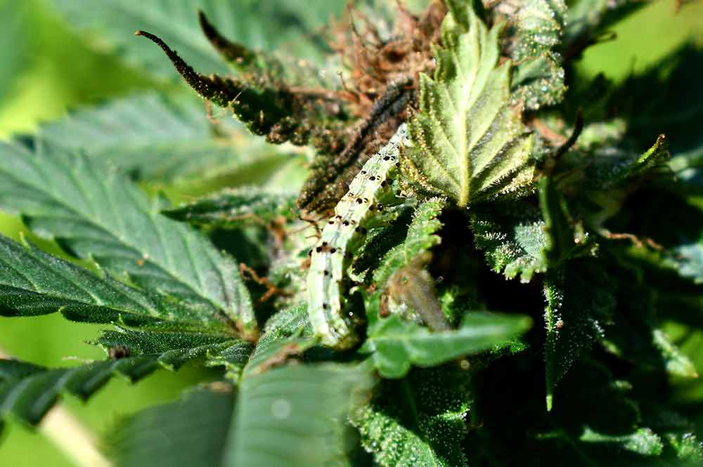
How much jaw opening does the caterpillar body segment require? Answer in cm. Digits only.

0.4

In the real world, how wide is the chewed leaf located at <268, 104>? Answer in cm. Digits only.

0.7

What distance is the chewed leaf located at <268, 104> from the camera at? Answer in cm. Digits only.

13.0

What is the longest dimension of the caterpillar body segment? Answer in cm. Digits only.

2.7

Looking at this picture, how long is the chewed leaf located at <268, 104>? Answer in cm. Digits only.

2.9

